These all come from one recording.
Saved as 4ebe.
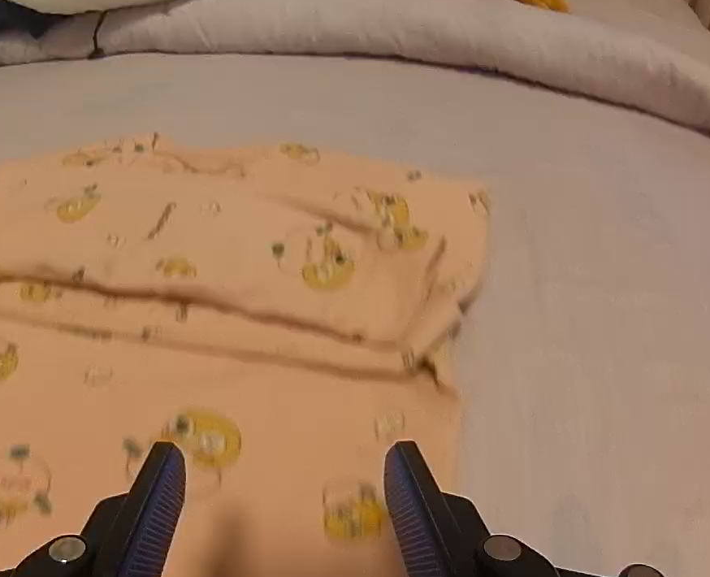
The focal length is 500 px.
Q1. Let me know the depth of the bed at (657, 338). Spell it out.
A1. Twenty-two centimetres.

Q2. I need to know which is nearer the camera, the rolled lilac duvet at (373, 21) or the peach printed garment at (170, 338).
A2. The peach printed garment.

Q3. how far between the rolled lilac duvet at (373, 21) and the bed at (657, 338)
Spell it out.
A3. Forty centimetres.

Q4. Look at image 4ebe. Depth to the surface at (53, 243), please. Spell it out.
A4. Twenty-two centimetres.

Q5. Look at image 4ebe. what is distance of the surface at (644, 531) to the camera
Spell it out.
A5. Fifteen centimetres.

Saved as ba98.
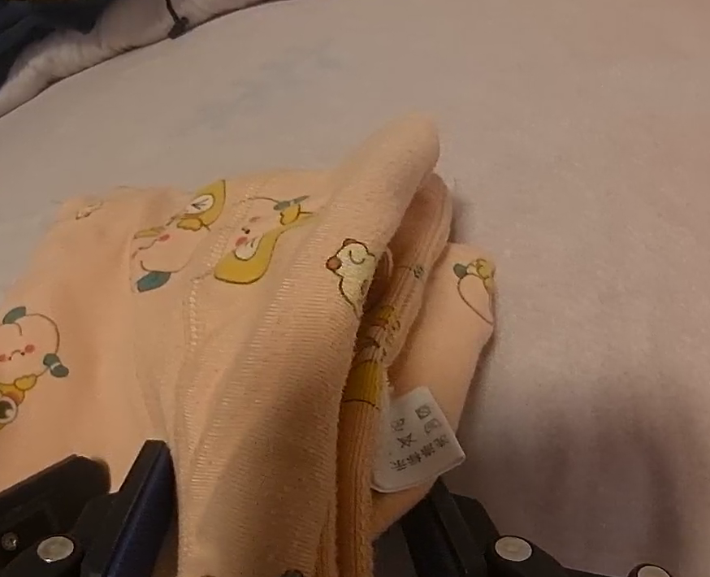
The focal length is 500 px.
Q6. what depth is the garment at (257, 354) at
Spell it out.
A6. Nine centimetres.

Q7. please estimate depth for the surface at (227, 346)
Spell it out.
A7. Ten centimetres.

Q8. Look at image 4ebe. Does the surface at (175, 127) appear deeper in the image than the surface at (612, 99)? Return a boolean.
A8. False

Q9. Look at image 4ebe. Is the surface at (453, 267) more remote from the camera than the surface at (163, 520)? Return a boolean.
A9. True

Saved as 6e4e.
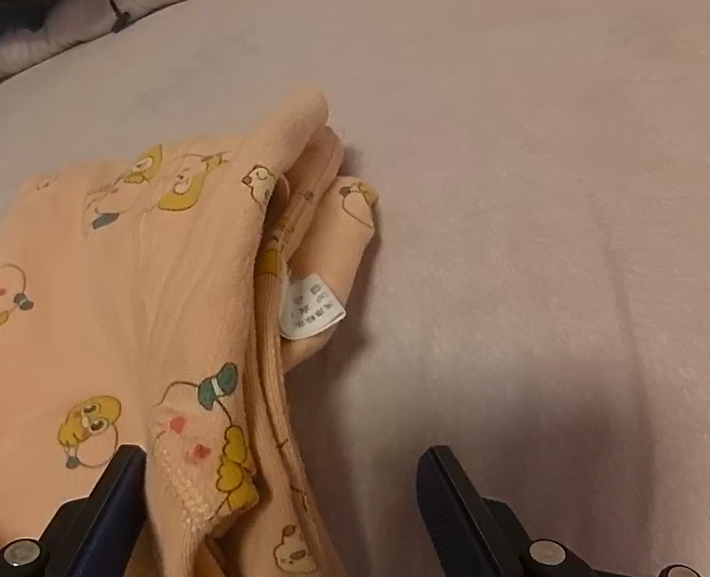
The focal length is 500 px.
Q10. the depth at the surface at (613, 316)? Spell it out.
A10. Twelve centimetres.

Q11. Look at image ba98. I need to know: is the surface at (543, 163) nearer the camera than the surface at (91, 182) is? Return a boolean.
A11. True

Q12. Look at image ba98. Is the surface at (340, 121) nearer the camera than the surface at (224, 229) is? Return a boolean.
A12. False

